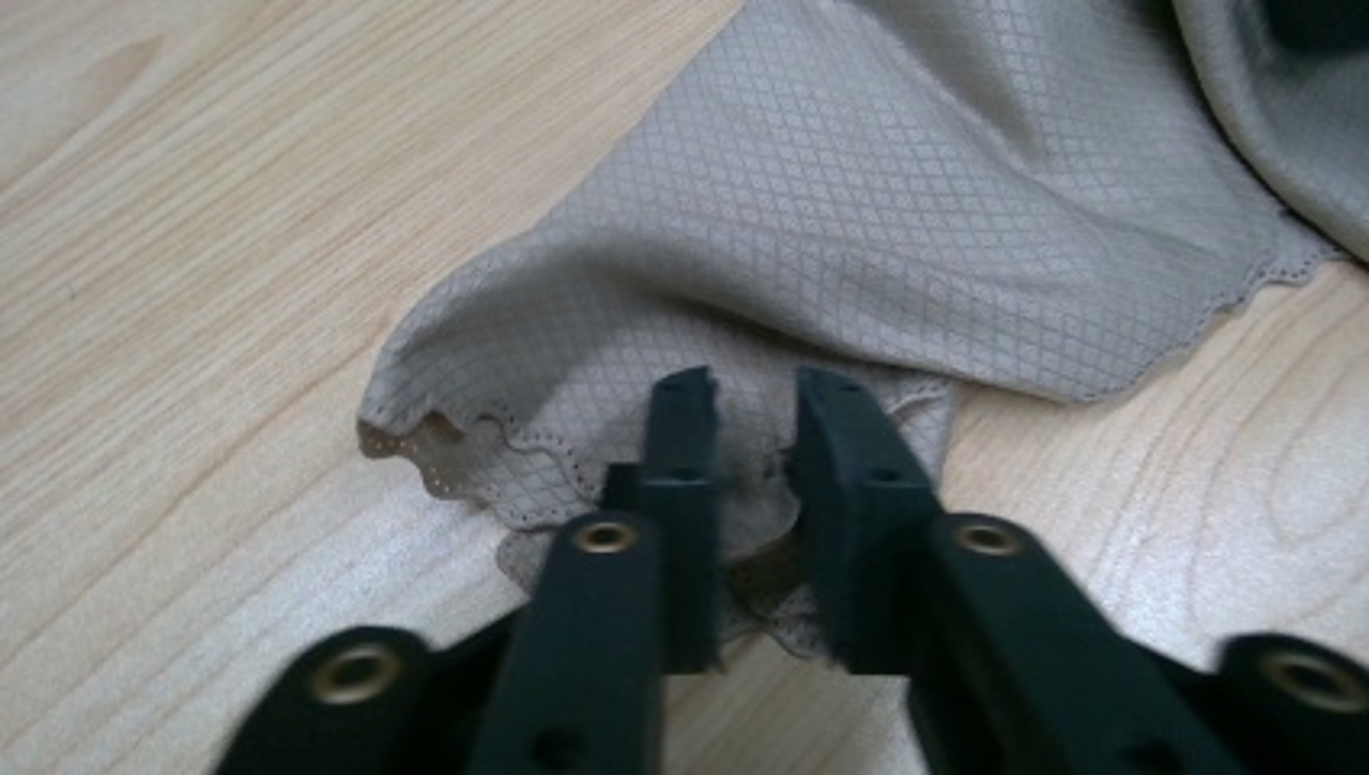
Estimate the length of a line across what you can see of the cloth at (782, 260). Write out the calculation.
Real span ≈ 7.3 cm
Edges: (659, 99), (937, 464)
Apparent span = √((937 − 659)² + (464 − 99)²) = 459 px
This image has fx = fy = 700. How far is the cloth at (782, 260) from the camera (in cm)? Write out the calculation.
Depth = focal length × real span ÷ apparent span = 700 × 7.3 ÷ 459 = 11.1 cm
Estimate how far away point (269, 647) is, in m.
0.11
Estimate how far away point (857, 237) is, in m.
0.10
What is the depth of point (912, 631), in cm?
7.2
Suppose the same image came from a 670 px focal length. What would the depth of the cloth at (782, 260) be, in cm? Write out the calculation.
Depth = focal length × real span ÷ apparent span = 670 × 7.3 ÷ 459 = 10.7 cm
